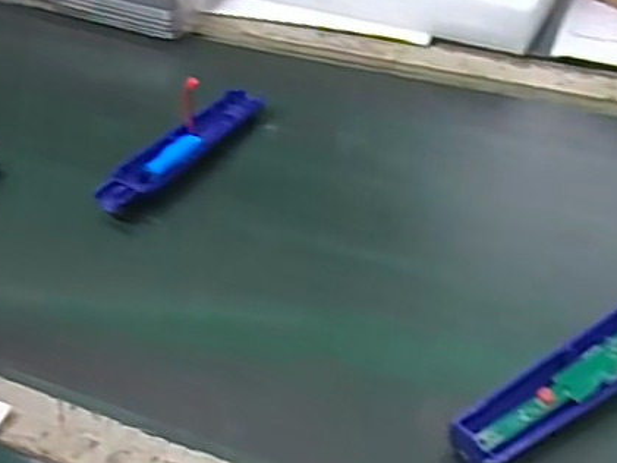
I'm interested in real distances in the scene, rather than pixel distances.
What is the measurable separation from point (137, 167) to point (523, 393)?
12.65 inches

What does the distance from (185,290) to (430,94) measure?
0.26 meters

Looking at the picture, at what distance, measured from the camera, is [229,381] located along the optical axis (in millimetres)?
675

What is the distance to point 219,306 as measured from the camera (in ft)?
2.18

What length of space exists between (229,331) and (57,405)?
209 mm

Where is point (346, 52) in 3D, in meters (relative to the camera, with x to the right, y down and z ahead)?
(0.033, -0.161, 0.761)

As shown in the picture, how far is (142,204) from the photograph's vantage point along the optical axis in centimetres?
61.2

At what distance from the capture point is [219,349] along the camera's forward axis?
0.67 meters

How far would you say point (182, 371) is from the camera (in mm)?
667

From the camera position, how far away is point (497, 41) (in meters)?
0.75

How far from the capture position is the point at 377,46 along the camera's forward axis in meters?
0.76

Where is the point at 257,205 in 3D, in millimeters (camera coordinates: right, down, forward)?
(-41, -20, 658)

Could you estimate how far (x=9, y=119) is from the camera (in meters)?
0.73

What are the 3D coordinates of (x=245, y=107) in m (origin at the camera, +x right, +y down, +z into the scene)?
(-0.053, -0.102, 0.691)

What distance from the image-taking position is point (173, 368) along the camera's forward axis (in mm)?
668
